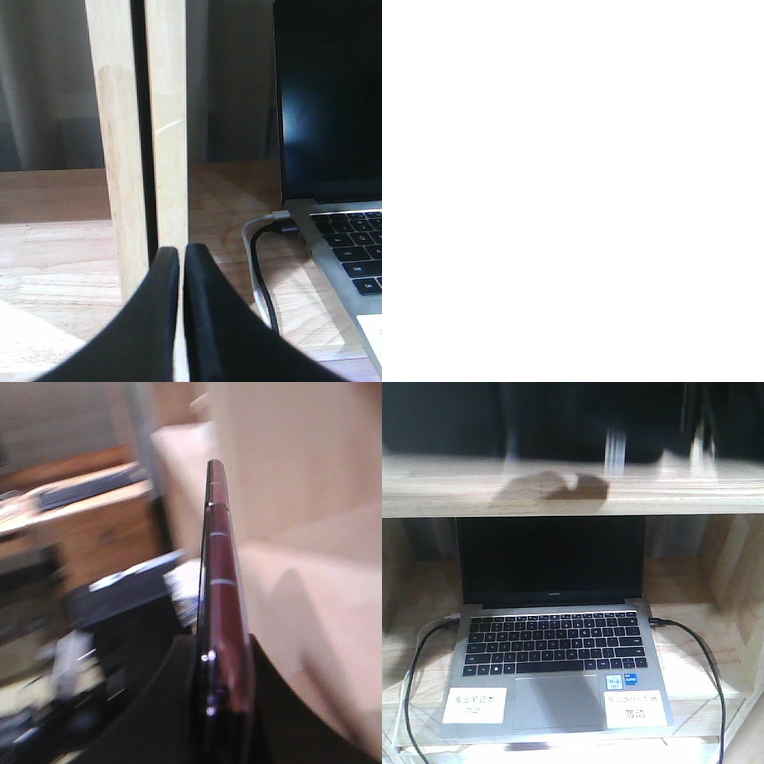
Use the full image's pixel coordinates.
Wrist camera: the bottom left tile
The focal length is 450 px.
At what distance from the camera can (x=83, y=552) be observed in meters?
1.929

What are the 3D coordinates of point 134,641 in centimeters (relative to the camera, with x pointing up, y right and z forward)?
(-21.1, -17.4, 139.6)

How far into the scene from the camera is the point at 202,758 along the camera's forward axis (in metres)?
0.084

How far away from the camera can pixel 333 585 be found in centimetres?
35.6

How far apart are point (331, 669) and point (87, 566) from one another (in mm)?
1762

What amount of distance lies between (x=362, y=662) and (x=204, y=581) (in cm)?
21.4

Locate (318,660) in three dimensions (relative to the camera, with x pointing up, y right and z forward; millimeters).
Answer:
(-58, 84, 293)

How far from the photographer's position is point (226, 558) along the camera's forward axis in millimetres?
105

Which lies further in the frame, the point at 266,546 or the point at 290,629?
the point at 266,546

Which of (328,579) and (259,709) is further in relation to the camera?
(328,579)

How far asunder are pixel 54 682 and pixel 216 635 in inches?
16.17

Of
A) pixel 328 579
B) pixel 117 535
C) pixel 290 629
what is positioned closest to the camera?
pixel 290 629

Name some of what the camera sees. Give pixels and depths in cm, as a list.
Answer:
- shelf [376,626]: 30.4 cm
- phone [220,554]: 10.6 cm

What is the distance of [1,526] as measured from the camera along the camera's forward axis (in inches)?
73.03

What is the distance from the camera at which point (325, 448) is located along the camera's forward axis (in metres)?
0.405

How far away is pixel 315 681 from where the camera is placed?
0.287 meters

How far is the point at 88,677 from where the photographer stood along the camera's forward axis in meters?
0.508

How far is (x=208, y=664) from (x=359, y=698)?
0.654 ft
